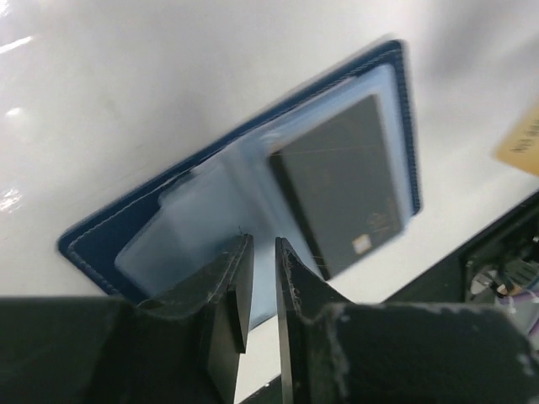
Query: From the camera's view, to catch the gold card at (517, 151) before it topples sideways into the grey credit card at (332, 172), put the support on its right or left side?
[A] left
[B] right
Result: [A]
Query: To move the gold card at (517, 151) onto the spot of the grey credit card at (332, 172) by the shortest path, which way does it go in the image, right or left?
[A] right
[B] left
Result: [B]
